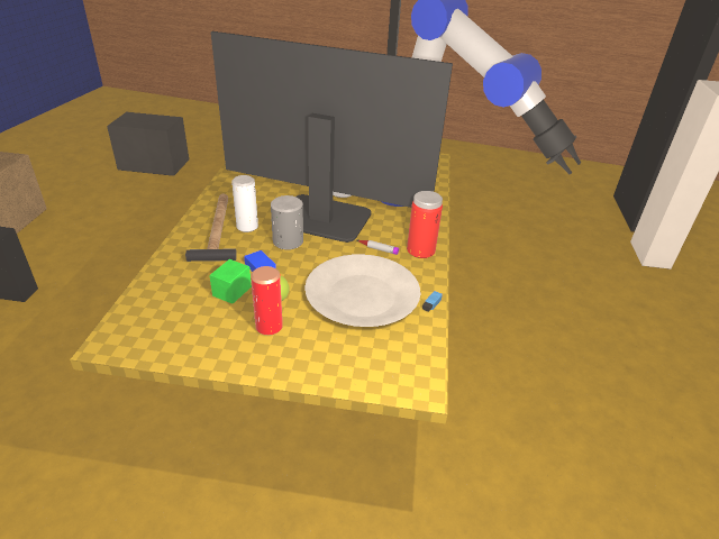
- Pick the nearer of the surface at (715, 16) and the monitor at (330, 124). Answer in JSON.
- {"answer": "monitor at (330, 124)"}
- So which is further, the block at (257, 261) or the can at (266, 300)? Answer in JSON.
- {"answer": "block"}
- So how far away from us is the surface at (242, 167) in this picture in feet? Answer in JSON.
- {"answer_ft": 4.6}
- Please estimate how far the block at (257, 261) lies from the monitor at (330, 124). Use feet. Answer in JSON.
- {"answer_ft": 1.1}
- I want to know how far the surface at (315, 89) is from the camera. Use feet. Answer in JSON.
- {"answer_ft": 4.0}
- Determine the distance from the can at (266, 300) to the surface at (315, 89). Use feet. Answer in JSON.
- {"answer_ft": 1.7}
